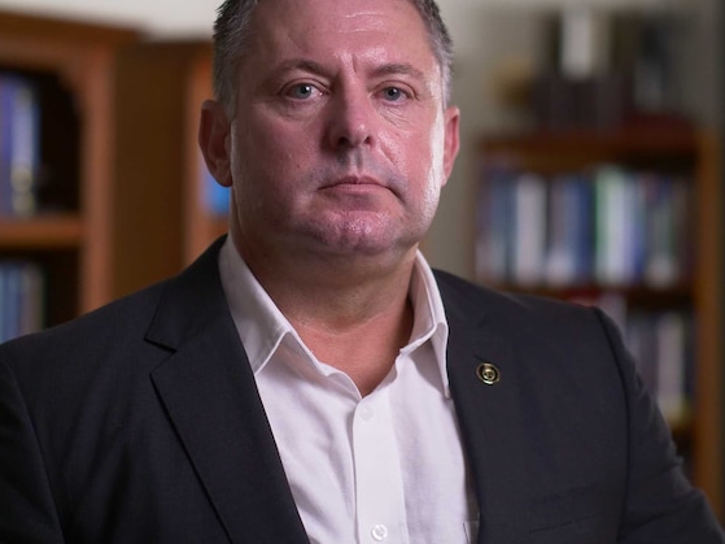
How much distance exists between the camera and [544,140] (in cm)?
462

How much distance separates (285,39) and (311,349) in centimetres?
33

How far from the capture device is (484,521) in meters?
1.34

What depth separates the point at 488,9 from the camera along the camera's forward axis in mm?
5033

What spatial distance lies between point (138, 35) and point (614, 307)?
1950 millimetres

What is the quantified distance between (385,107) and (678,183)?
3273mm

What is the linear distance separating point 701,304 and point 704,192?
1.20ft

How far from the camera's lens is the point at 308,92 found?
1.36 metres

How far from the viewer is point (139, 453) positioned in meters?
1.28

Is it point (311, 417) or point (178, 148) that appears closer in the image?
point (311, 417)

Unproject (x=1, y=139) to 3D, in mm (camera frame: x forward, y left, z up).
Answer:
(3261, 877, 322)

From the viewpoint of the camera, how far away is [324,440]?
4.46ft

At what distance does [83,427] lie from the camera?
50.4 inches

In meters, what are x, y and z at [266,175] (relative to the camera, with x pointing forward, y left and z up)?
(1.36, 0.10, 0.10)

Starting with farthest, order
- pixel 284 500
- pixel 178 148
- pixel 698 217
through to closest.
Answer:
pixel 698 217 → pixel 178 148 → pixel 284 500

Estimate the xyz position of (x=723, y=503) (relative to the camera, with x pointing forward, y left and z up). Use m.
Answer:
(4.54, -1.21, -0.77)

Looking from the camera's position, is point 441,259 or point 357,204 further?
point 441,259

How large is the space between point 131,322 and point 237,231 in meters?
0.16

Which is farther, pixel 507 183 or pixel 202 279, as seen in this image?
pixel 507 183

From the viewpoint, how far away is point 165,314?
4.55 feet

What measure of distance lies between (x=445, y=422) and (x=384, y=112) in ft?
1.08

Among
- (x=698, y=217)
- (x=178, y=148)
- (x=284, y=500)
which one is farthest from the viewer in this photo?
(x=698, y=217)

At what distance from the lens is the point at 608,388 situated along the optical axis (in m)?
1.50
